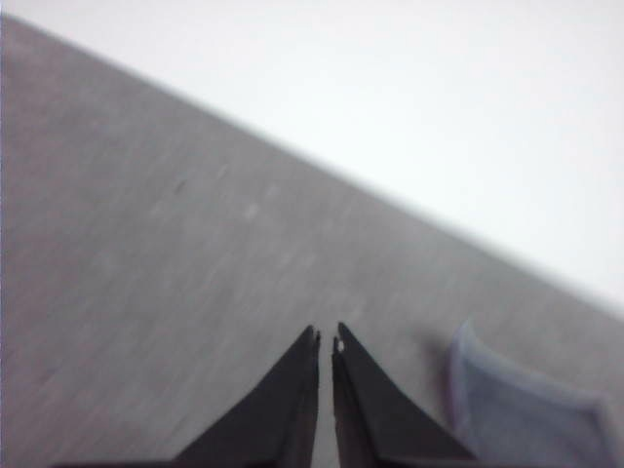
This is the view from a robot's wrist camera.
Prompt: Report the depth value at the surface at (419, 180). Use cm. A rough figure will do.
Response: It's about 75cm away.

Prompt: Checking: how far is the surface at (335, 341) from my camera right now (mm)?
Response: It's roughly 140mm from the lens.

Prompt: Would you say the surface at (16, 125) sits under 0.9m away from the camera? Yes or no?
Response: yes

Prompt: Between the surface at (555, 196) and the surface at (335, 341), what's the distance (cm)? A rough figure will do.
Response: Close to 73cm.

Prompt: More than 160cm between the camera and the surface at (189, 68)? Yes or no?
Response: no

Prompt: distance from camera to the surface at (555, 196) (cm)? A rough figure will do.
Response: Around 75cm.

